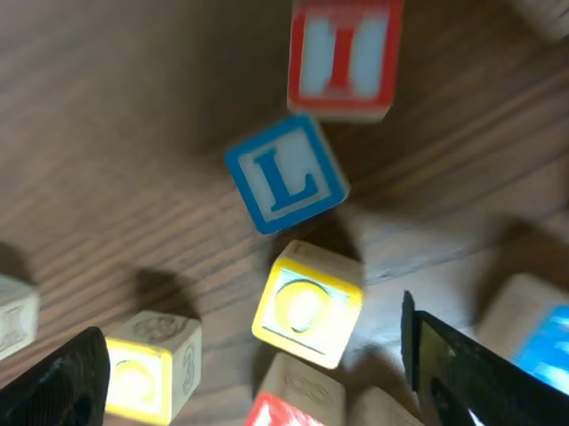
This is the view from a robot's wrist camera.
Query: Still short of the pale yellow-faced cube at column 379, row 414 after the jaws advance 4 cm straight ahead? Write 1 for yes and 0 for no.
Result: 0
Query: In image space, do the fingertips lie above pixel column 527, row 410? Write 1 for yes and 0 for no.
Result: 1.
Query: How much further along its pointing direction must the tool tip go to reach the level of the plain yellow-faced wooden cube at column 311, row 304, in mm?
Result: Close to 26 mm.
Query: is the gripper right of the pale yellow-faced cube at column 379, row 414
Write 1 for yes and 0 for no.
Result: 0
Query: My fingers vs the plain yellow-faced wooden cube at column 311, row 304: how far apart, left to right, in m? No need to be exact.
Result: It's 0.02 m right.
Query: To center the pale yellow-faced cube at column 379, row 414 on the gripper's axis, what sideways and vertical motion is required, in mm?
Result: It's 46 mm right and 49 mm down.
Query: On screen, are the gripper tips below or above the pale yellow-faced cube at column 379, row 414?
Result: In the picture, the gripper tips are above the pale yellow-faced cube at column 379, row 414.
